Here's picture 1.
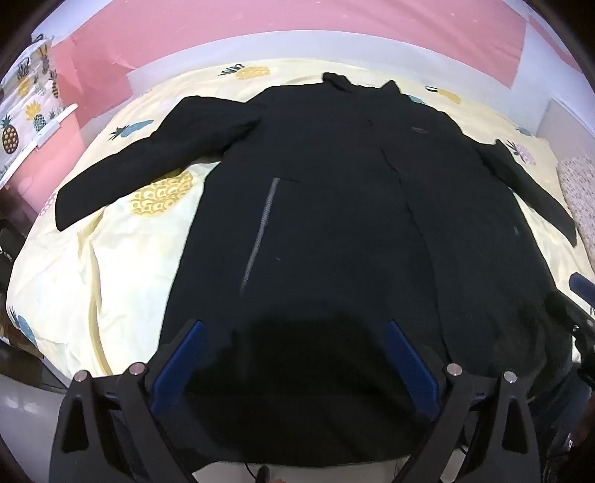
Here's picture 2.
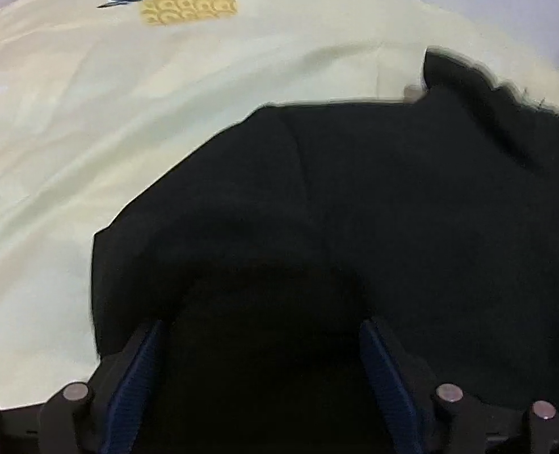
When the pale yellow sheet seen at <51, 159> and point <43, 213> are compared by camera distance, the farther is the pale yellow sheet seen at <51, 159>.
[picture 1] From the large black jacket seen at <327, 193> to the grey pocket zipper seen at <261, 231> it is 86 millimetres.
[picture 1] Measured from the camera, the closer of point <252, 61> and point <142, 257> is point <142, 257>.
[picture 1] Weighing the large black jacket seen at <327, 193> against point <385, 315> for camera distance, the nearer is point <385, 315>.
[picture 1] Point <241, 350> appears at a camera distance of 160 millimetres.
